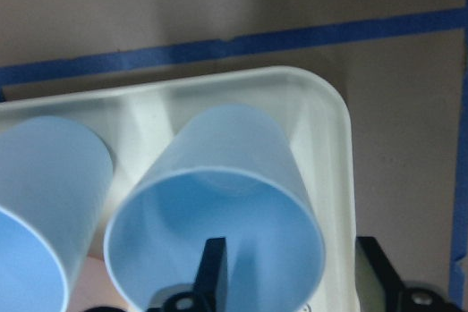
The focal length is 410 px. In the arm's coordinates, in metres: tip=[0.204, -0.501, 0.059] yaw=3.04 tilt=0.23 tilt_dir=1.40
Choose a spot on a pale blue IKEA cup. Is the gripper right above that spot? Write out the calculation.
Pale blue IKEA cup: at (219, 191)
Spot straight below the gripper: (290, 260)
Offset right in the image ≈ -0.036 m
Offset up in the image ≈ -0.007 m, ignoring height (the point only appears above the landing spot because of the viewpoint)
Image right, in the arm's axes = (cos(yaw), sin(yaw)) = (cos(3.04), sin(3.04)) = (-0.995, 0.101)
Image up, in the arm's axes = (-sin(yaw), cos(yaw)) = (-0.101, -0.995)
Move = offset right * image right + offset up * image up = -0.036 * (-0.995, 0.101) + (-0.007) * (-0.101, -0.995) = (0.037, 0.003) m
New position = tip + move = (0.204, -0.501) + (0.037, 0.003) = (0.241, -0.498) m
Distance to move = sqrt(0.037^2 + 0.003^2) = 0.037 m
Lined up (within 0.02 m)? 0.037 >= 0.02, so no
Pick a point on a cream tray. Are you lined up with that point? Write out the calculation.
Cream tray: at (333, 110)
Spot straight below the gripper: (290, 260)
Offset right in the image ≈ 0.024 m
Offset up in the image ≈ 0.039 m
Image right, in the arm's axes = (cos(yaw), sin(yaw)) = (cos(3.04), sin(3.04)) = (-0.995, 0.101)
Image up, in the arm's axes = (-sin(yaw), cos(yaw)) = (-0.101, -0.995)
Move = offset right * image right + offset up * image up = 0.024 * (-0.995, 0.101) + 0.039 * (-0.101, -0.995) = (-0.028, -0.036) m
New position = tip + move = (0.204, -0.501) + (-0.028, -0.036) = (0.176, -0.537) m
Distance to move = sqrt((-0.028)^2 + (-0.036)^2) = 0.046 m
Lined up (within 0.02 m)? 0.046 >= 0.02, so no
